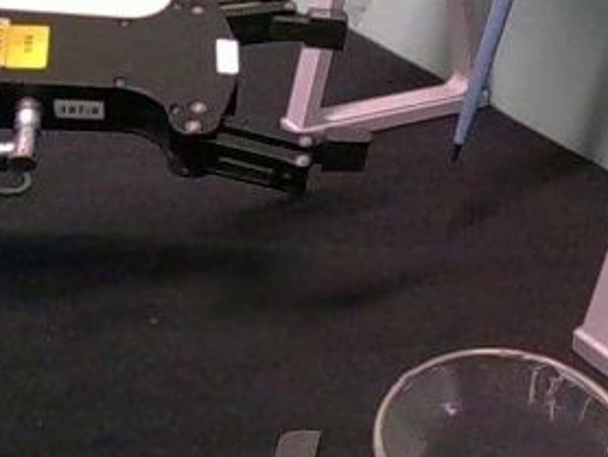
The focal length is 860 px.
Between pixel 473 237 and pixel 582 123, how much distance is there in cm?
15.1

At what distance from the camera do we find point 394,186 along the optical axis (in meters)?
0.54

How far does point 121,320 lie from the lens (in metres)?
0.42

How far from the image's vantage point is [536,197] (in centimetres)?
52.2

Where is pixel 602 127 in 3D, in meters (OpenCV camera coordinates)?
(0.200, -0.067, 0.554)

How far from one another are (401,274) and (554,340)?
0.09 m

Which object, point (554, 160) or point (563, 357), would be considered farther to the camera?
point (554, 160)

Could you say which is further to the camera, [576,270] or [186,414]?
[576,270]

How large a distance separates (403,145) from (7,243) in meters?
0.25

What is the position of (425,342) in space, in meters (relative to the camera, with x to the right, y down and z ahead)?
(0.057, 0.053, 0.398)

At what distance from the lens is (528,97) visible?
61.4 cm

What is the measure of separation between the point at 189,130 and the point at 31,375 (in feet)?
0.44

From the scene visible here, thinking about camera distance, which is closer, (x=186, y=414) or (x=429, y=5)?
(x=186, y=414)

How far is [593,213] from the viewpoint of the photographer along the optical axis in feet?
1.66

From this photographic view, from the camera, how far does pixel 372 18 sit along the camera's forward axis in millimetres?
782

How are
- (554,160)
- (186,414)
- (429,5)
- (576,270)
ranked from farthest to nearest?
(429,5)
(554,160)
(576,270)
(186,414)

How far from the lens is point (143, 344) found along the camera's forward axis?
40.3 centimetres

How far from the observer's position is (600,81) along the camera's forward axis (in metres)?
0.55

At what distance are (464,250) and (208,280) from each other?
0.448ft

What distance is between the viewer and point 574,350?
0.39 meters

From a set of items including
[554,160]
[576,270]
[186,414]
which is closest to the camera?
[186,414]

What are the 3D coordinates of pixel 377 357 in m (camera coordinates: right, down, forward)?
(0.034, 0.058, 0.390)

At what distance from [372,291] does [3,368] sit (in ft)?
0.55
